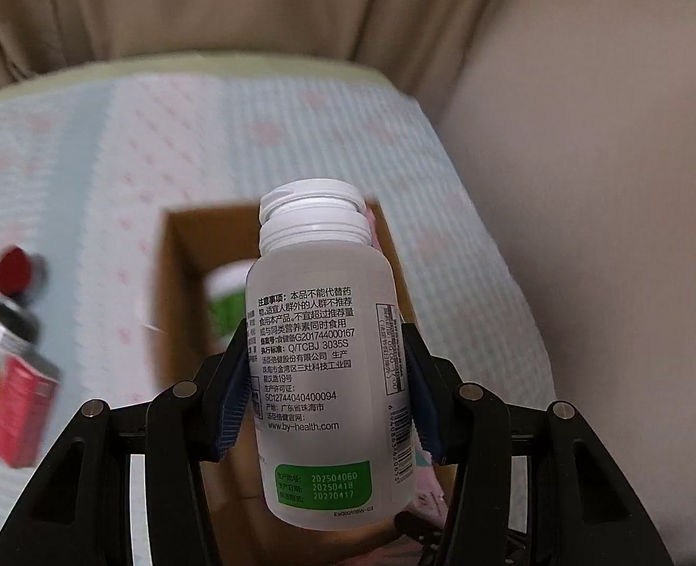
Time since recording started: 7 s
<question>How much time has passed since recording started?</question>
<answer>7 seconds have passed since recording started.</answer>
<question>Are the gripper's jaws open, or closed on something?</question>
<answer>The gripper is closed on an object.</answer>
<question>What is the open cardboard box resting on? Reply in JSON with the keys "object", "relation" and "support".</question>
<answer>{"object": "open cardboard box", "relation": "on", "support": "patterned bed cover"}</answer>
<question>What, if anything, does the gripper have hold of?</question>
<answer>The gripper is holding a white plastic bottle with printed Chinese text and a green label patch.</answer>
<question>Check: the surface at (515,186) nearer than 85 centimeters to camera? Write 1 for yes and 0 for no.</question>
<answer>1</answer>
